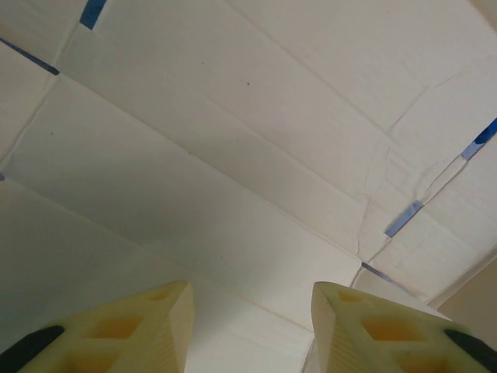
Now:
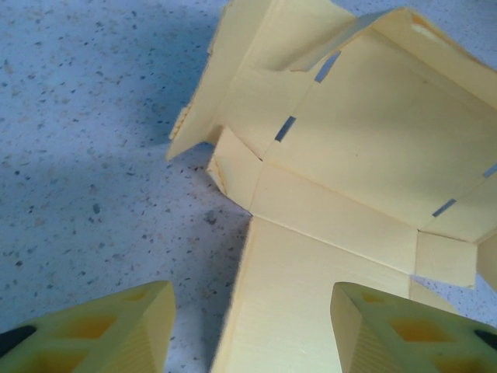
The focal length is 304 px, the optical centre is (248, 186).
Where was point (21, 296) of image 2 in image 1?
out of view
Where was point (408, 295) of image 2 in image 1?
[347, 272]
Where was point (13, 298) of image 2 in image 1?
out of view
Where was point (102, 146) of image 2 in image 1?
out of view
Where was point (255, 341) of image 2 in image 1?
out of view
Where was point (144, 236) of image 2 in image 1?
out of view
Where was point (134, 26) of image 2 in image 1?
out of view
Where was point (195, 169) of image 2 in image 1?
out of view
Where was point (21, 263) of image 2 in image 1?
out of view
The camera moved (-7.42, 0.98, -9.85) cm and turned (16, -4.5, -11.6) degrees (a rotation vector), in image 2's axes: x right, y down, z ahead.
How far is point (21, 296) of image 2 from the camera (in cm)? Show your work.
Same point in image 1: out of view, so can't triangulate
Estimated depth ≈ 13.8 cm
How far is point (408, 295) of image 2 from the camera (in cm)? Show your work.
Same point in image 1: (347, 272)
Lens distortion: small
With the camera's turn undone = (347, 272) rotated by (-16, 4.5, 11.6) degrees = (358, 404)
Disparity in y = 404 - 295 = 109 px
Pixels from centre = 404 - 186 = 218 px
Depth = (focal length × move down - pixels from centre × move ahead) / disparity = (304 × 0.98 - 218 × (-9.85)) / 109 = (297.92 - (-2147.3)) / 109 = 2445.22 / 109 = 22.4 cm
